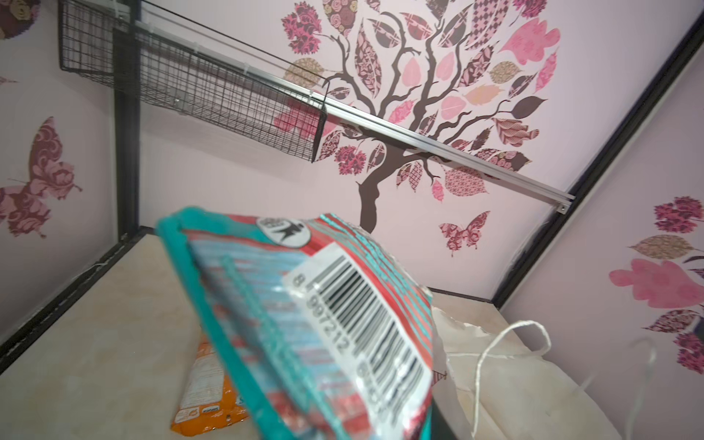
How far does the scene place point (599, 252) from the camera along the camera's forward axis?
2.335ft

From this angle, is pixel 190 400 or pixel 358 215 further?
pixel 358 215

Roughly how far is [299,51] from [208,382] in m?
0.589

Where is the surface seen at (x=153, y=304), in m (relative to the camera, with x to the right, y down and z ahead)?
(-0.384, 0.168, 0.466)

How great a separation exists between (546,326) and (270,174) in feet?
3.135

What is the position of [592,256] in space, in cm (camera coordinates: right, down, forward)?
(70.0, 12.9, 72.6)

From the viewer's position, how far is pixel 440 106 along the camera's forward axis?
627mm

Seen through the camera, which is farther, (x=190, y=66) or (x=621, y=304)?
(x=621, y=304)

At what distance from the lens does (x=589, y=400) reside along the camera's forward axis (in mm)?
295

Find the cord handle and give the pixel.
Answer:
(506, 343)

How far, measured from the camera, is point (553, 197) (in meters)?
0.769

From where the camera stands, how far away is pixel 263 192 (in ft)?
2.132

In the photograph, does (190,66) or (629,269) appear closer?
(190,66)

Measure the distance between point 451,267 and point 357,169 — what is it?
498mm

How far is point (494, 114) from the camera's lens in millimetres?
657

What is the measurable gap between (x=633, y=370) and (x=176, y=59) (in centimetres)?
121.4

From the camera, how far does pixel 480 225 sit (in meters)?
0.834

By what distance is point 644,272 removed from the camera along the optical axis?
2.027ft
